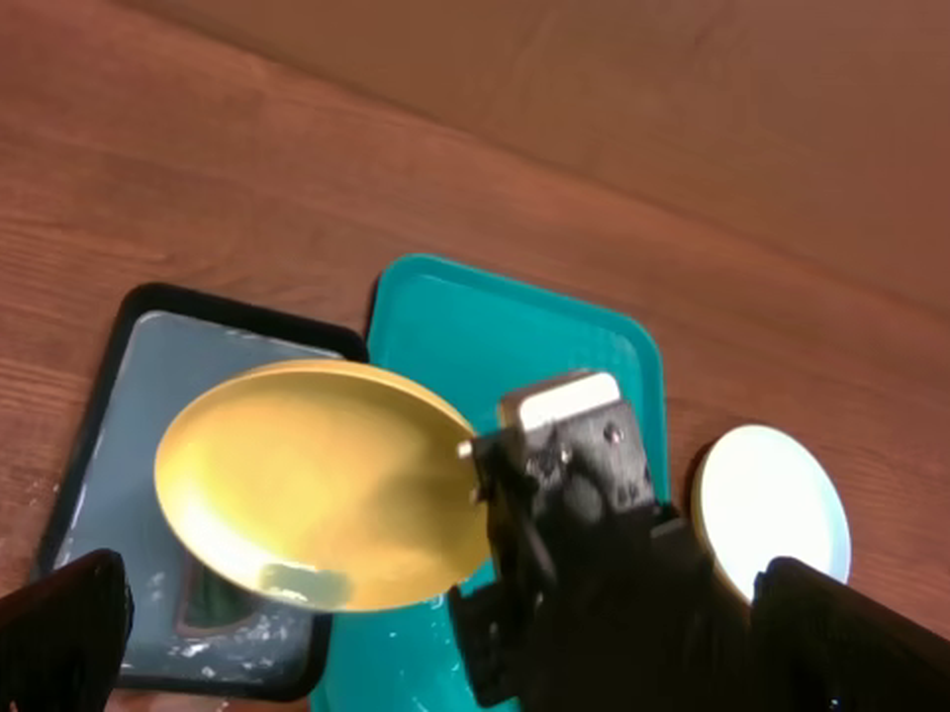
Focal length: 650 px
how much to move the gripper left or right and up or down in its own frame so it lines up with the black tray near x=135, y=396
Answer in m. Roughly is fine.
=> The alignment correction needed for the black tray near x=135, y=396 in the end effector's frame is 0.23 m left and 0.16 m down.
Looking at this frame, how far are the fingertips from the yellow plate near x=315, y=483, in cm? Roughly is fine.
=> Around 27 cm, I'd say.
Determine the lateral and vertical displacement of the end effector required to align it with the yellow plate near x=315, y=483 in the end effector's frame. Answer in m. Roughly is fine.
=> The gripper should go 0.07 m left and 0.14 m down.
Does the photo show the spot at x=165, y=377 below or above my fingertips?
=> The spot at x=165, y=377 appears above the fingertips in the photo.
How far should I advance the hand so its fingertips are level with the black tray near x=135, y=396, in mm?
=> It's 342 mm.
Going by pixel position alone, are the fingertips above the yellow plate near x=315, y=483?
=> No.
